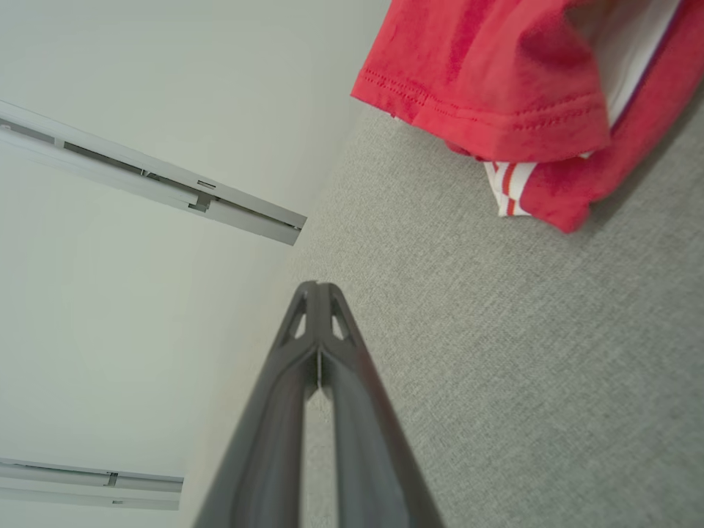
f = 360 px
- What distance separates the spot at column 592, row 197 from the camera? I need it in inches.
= 5.1
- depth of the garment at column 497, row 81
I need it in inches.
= 5.3
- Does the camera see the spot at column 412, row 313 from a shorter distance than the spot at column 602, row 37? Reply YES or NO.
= NO
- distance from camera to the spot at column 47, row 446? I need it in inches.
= 31.4
